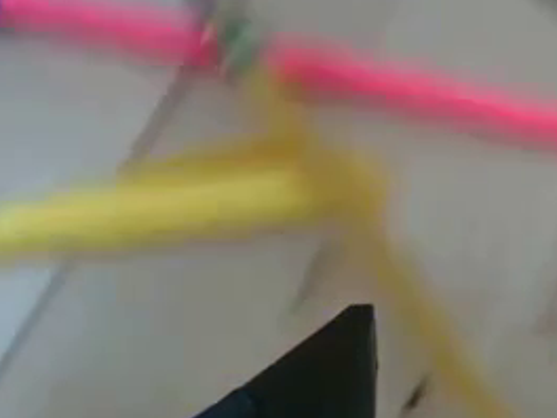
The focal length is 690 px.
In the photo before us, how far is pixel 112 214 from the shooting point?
14.3 cm

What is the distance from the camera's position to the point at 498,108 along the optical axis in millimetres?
151

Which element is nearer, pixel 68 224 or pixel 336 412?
pixel 336 412

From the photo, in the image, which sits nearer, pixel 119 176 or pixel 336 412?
pixel 336 412

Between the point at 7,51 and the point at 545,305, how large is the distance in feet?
0.41

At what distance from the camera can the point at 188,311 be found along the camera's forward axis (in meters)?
0.14

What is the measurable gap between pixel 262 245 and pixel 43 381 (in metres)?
0.05

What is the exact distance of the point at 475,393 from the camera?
144 mm

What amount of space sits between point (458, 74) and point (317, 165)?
0.04m

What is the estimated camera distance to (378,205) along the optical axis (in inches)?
5.86

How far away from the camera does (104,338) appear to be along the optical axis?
0.472 ft

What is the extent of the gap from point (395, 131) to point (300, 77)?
0.078 feet

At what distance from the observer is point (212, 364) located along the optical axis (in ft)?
0.47

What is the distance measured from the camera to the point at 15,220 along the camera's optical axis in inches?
5.70

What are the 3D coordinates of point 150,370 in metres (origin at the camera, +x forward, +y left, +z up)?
(0.143, 0.024, -0.032)

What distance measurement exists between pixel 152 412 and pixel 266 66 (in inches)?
2.95

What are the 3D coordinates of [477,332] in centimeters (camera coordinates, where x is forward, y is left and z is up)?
(14.5, -4.4, -2.7)

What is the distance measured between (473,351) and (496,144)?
0.05 meters

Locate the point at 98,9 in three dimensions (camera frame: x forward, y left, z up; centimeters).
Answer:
(15.1, 3.6, 4.1)

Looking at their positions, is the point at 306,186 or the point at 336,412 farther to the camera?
the point at 306,186

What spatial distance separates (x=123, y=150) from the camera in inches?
5.87
